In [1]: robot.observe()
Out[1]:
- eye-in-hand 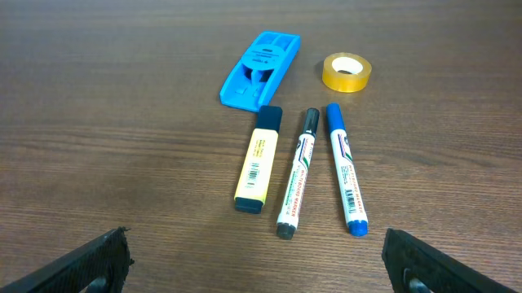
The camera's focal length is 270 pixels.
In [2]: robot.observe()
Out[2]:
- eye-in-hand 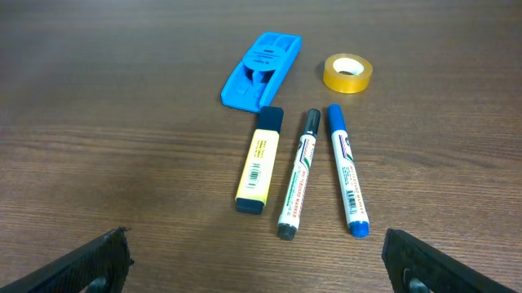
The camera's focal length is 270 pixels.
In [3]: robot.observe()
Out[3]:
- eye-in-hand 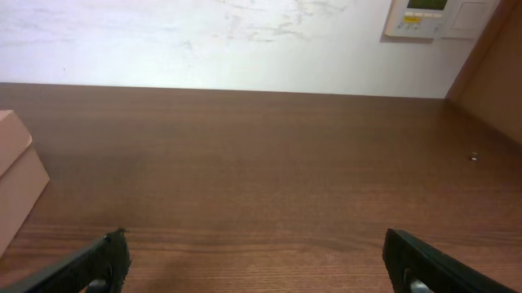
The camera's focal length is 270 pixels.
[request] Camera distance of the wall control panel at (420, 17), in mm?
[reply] 553 millimeters
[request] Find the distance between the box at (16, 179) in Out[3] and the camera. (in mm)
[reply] 274 millimeters
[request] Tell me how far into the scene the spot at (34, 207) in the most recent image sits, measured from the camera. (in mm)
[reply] 304 millimeters
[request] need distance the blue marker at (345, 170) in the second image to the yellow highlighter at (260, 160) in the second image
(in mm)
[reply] 74 millimeters
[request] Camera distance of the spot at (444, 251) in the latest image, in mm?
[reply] 295 millimeters
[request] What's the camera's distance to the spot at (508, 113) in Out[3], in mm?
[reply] 540 millimeters
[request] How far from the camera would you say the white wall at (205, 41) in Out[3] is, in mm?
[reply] 556 millimeters
